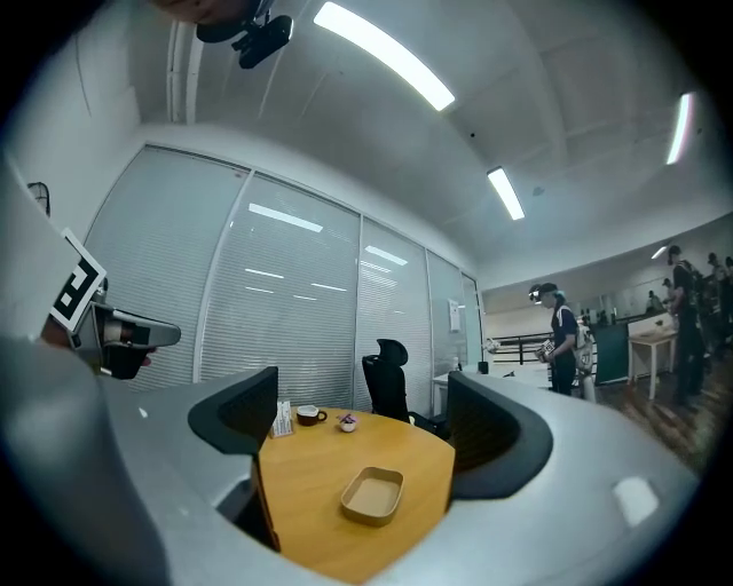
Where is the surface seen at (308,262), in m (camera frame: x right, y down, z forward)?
(-0.411, -0.199, 1.208)

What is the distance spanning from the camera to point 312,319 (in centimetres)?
113.4

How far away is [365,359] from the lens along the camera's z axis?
1.122 metres

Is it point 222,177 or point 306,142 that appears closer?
point 222,177

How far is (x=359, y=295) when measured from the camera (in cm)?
139.1

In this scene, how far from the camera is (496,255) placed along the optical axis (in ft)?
9.417

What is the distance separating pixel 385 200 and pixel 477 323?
2.555 metres

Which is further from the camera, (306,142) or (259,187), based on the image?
(306,142)

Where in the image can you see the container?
[372, 495]

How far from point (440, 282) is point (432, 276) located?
0.189 metres

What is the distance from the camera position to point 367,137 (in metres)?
1.712

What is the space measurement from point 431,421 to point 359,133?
2.819m

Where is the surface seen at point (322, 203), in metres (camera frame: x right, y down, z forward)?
(-0.374, -0.756, 1.388)

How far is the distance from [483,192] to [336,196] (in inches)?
95.01

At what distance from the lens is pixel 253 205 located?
1.041 metres

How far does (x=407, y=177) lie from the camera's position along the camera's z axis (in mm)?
2231

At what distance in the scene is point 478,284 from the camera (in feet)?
10.147

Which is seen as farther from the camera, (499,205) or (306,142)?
(499,205)
